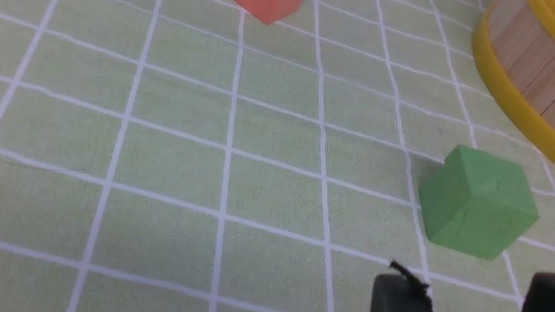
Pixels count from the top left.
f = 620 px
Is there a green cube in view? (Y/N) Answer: Y
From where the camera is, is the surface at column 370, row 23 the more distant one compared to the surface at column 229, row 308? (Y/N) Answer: Y
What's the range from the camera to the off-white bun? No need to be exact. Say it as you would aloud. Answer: no off-white bun visible
